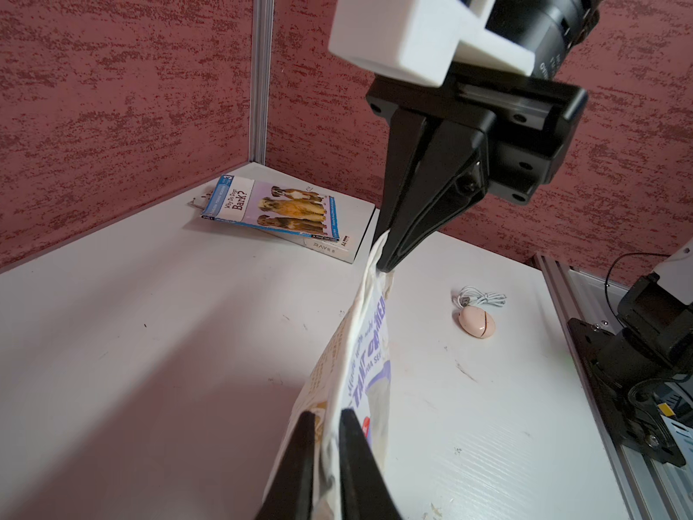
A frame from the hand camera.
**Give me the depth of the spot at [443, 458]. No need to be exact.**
about 0.29 m

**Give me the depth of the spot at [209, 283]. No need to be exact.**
about 0.39 m

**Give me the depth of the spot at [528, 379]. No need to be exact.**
about 0.40 m

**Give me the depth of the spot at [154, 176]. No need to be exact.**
about 0.52 m

